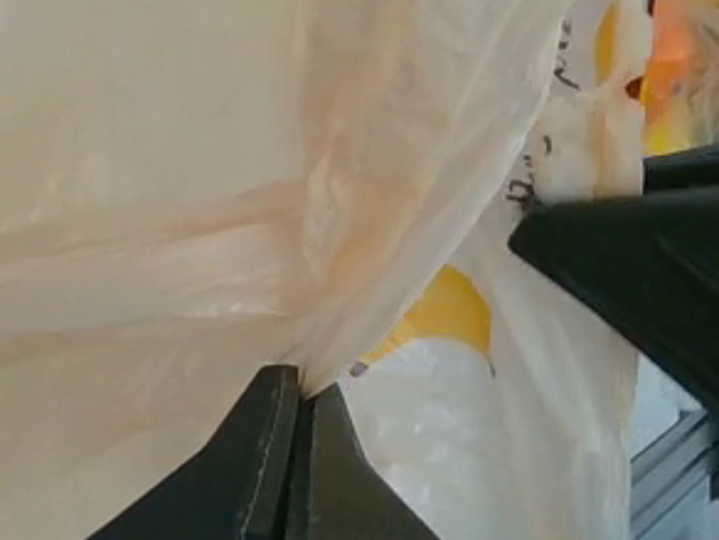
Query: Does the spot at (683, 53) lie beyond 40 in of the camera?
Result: No.
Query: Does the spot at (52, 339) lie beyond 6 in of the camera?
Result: Yes.
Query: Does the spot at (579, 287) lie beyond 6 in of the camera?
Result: Yes.
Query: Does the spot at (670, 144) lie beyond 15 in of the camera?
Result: Yes.
